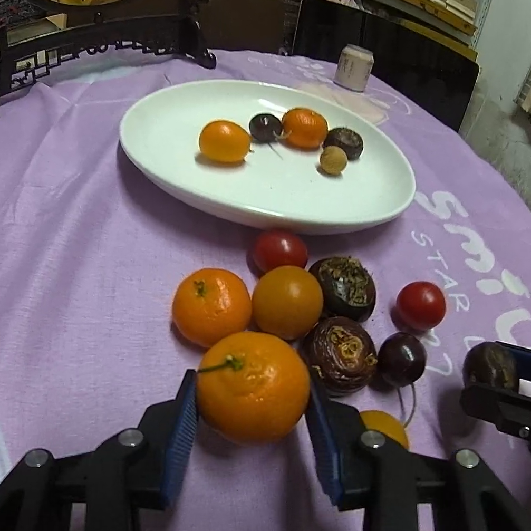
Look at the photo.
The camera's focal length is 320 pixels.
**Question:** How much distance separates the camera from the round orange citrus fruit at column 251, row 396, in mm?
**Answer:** 95 mm from the camera.

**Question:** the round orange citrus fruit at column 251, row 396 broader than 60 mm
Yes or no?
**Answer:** no

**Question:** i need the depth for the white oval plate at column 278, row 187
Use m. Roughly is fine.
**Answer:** I'd estimate 0.24 m.

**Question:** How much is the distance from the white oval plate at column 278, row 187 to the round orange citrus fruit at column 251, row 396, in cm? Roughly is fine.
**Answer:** I'd say 18 cm.

